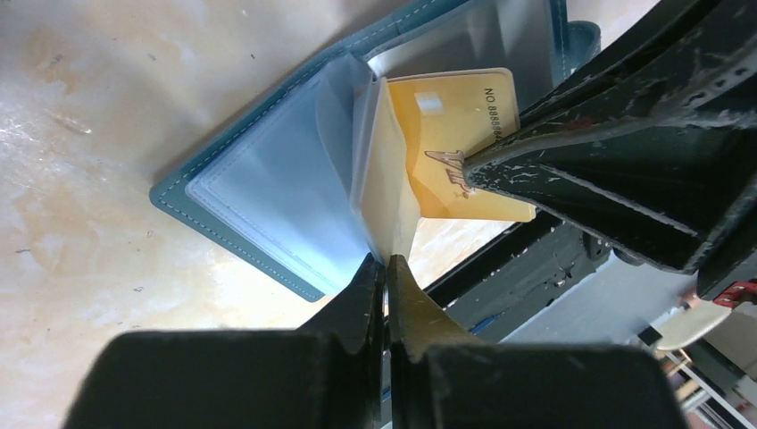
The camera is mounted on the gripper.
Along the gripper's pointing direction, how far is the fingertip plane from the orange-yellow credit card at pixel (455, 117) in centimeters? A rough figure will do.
3cm.
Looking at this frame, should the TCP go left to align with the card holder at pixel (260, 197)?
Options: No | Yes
Yes
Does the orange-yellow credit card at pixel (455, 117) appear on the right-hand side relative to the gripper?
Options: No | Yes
Yes
